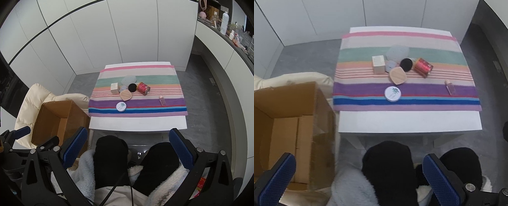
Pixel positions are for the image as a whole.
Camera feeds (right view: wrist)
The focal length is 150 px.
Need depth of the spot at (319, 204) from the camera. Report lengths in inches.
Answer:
About 14.5 inches from the camera.
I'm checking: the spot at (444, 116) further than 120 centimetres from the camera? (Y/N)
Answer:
N
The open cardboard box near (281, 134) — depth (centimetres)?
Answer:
That's 50.0 centimetres.
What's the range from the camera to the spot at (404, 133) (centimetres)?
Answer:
The spot at (404, 133) sits about 49.7 centimetres away.
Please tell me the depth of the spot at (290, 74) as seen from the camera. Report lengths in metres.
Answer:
Depth: 0.493 metres.
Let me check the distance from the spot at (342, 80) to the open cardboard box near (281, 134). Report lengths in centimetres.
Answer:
Somewhere around 33.4 centimetres.
